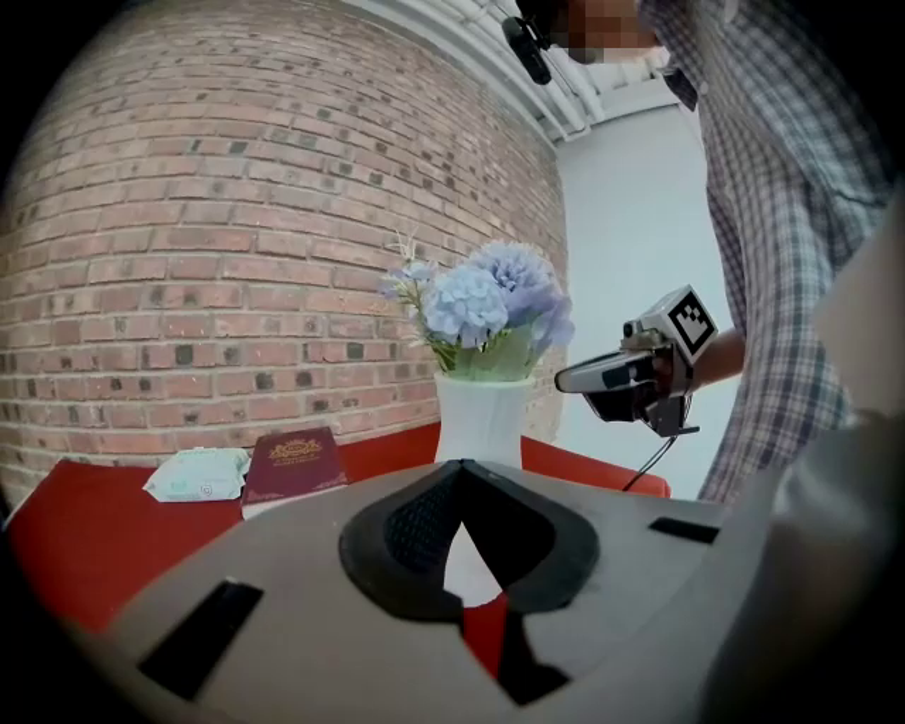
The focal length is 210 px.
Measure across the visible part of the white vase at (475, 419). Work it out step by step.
Actual size ≈ 6.0 cm
Edges: (441, 418), (523, 422)
Apparent size = √((523 − 441)² + (422 − 418)²) = 82 px
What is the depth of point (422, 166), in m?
0.533
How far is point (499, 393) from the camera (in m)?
0.134
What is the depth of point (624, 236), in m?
1.032
